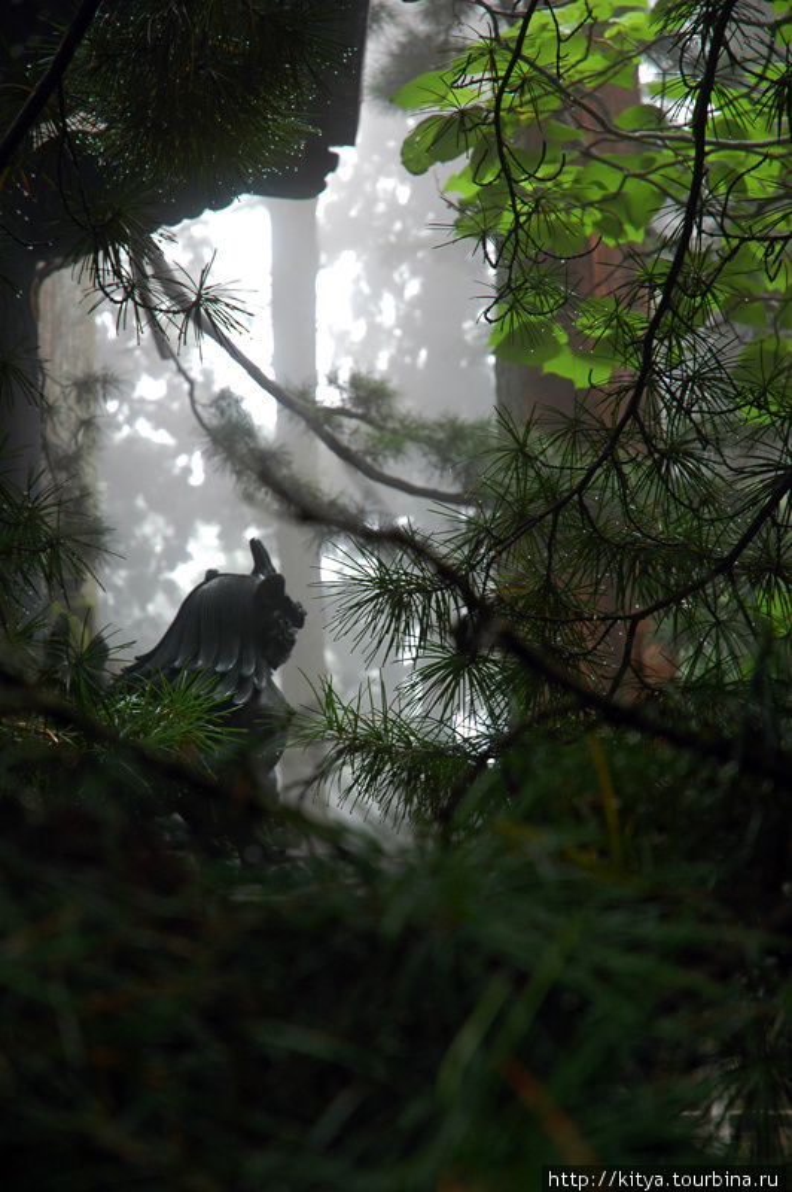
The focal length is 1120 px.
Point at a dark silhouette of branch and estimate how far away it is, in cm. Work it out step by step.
Location: (282, 392)
Endpoints: (139, 276), (469, 502)
Apparent size = √((469 - 139)² + (502 - 276)²) = 400 px
Real size ≈ 80.0 cm
Distance = focal length · real size / apparent size = 1120 · 80.0 / 400 = 224.0 cm
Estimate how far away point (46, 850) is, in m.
0.63
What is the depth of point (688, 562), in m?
0.94
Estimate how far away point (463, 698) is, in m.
0.96
